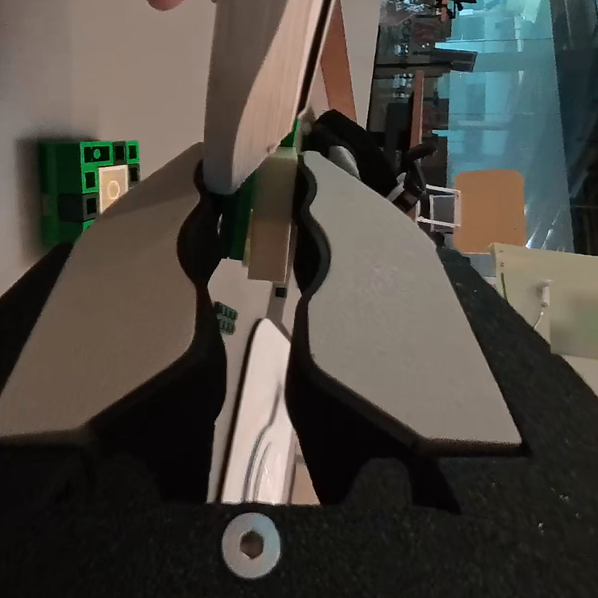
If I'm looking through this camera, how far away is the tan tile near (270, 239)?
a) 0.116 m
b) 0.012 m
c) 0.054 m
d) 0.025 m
a)

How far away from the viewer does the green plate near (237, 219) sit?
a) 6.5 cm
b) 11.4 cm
b)

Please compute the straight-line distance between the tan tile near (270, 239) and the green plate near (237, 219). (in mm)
9 mm

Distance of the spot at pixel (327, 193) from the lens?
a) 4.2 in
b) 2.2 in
a)

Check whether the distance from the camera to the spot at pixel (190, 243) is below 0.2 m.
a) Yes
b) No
a)

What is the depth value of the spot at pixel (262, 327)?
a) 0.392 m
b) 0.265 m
a)

